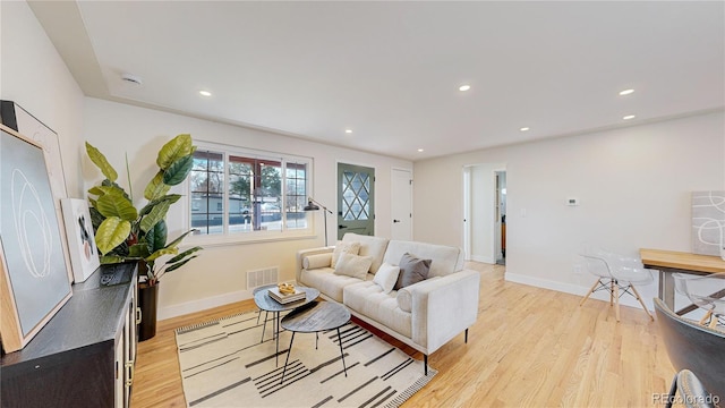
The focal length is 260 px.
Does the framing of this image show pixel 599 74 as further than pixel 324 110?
No

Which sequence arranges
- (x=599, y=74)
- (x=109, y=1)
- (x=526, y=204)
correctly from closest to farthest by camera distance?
1. (x=109, y=1)
2. (x=599, y=74)
3. (x=526, y=204)

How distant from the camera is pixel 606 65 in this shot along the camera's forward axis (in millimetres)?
1956

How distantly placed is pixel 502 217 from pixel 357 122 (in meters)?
4.65

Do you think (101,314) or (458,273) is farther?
(458,273)

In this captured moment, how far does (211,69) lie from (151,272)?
2.09m

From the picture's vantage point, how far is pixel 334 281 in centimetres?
293

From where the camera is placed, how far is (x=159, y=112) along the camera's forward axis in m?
2.99

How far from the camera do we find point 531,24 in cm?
152

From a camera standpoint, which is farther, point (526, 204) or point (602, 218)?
point (526, 204)

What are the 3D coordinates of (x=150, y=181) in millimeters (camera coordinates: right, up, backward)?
(-2378, 247, -2918)

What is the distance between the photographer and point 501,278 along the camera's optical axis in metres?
4.61

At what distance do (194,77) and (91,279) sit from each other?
1661mm

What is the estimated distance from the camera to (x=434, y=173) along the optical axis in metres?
5.68

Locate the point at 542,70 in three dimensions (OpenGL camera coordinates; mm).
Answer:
(1410, 1045, -2047)

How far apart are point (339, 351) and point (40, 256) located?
2.00 m

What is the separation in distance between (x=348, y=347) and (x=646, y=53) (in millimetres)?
3197

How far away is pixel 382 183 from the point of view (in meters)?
5.42

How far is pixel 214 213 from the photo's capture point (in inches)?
134

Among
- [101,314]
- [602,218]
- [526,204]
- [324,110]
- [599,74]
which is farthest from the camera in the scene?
[526,204]

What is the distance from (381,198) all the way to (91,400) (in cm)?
479

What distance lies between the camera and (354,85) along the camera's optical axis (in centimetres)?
231

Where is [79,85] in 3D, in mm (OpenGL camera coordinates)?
(-2556, 1071, -2357)
